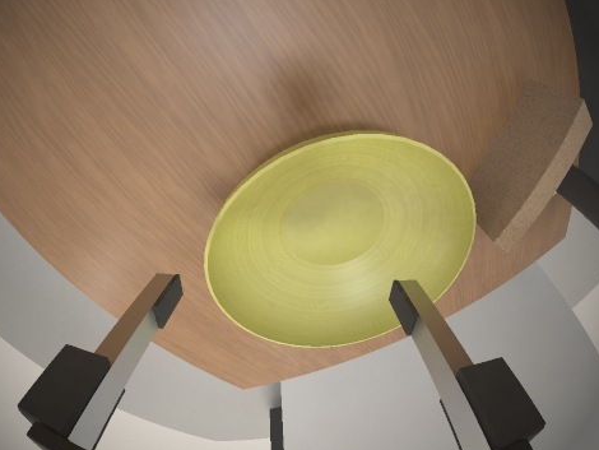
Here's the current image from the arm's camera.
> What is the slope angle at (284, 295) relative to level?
39°
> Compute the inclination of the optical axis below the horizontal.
53°
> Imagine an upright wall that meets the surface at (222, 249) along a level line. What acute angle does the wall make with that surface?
32°
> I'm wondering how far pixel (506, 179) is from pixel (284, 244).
24.3 centimetres
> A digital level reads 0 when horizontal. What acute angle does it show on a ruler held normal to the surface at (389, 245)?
62°
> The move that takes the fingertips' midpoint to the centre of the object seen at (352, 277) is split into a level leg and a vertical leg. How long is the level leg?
8.6 centimetres
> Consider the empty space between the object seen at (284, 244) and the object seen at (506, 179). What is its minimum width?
2.6 centimetres
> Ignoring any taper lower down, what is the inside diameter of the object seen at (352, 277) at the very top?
23.5 centimetres
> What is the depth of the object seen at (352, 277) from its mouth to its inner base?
6.9 centimetres
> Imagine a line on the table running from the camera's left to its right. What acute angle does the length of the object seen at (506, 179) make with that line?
62°
